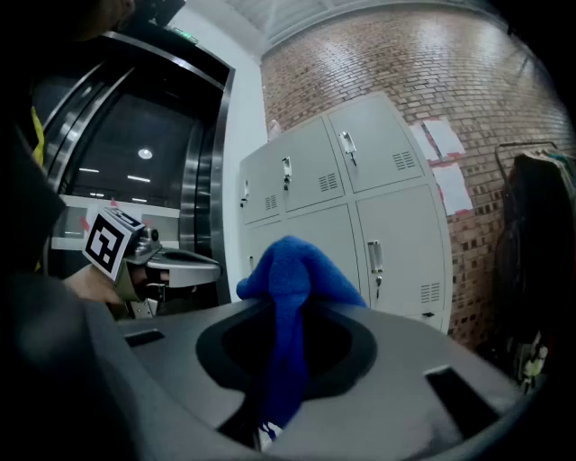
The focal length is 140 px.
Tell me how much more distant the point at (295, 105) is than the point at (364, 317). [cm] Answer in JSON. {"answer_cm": 106.8}
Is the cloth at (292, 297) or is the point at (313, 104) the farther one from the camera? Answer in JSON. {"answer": "point at (313, 104)"}
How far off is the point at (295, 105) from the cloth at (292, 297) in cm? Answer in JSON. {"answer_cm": 168.7}
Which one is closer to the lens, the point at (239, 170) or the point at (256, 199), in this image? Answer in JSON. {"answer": "point at (256, 199)"}
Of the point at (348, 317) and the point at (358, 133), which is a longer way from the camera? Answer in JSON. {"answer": "point at (358, 133)"}
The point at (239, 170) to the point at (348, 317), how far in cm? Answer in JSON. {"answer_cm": 95.7}
